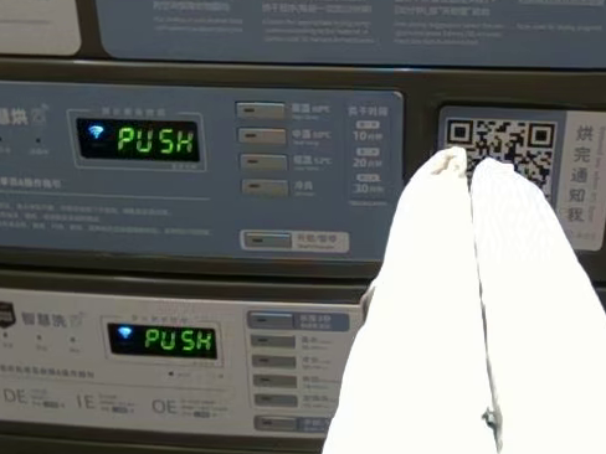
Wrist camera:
**Question:** How much distance separates the camera from the control panel seen at [158, 168]?
**Answer:** 47.8cm

**Question:** What distance is the surface at [542, 86] from the camera at?
**Answer:** 43.0cm

**Question:** What depth would a depth sensor at the camera report for the surface at [49, 241]?
**Answer:** 51.1cm

**Question:** What is the depth value of the surface at [478, 8]?
**Answer:** 41.6cm

**Question:** I want to know how far the surface at [256, 109] is from the camera.
**Answer:** 45.4cm

**Question:** what depth is the surface at [596, 184] at
**Answer:** 45.1cm

